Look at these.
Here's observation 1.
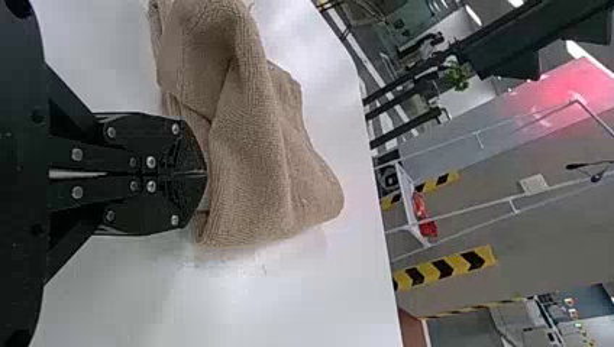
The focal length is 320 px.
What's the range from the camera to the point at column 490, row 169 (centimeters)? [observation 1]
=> Looks like 213 cm.
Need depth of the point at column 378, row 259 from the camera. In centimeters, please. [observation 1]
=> It's about 44 cm away.
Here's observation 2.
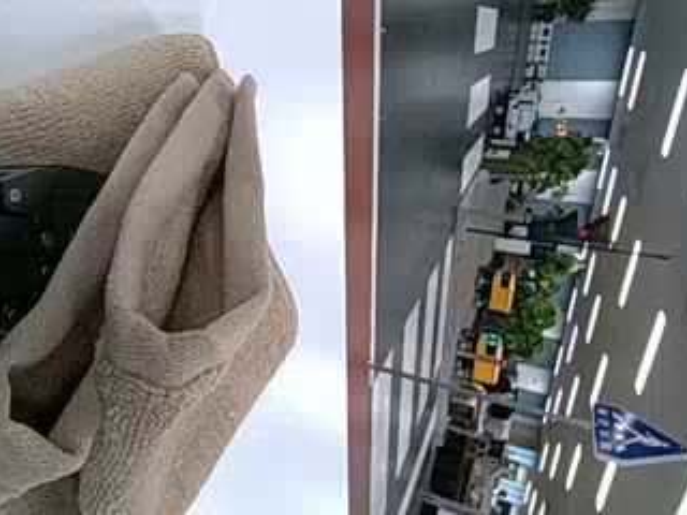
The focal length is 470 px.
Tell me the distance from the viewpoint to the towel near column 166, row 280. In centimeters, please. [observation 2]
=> Approximately 18 cm.
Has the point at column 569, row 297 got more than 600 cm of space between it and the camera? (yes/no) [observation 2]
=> Yes.
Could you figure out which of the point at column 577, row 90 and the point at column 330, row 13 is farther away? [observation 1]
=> The point at column 330, row 13, by depth.
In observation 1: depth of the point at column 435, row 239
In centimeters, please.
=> 206 cm.
